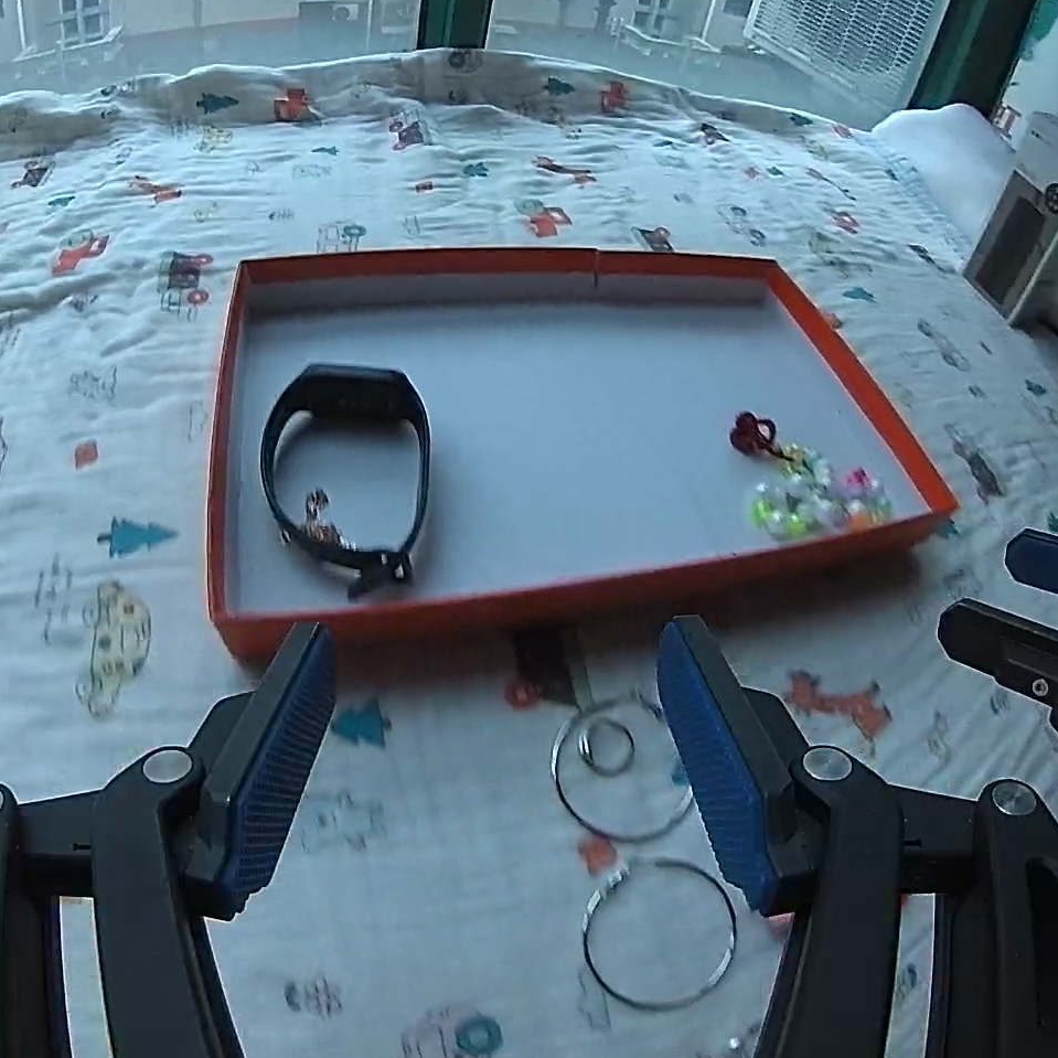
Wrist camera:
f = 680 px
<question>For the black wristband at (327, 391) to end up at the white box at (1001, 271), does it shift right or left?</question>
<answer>Right</answer>
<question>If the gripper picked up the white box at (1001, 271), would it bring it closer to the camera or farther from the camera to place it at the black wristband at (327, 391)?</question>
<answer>Closer</answer>
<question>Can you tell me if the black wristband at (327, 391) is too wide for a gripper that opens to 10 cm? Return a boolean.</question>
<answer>False</answer>
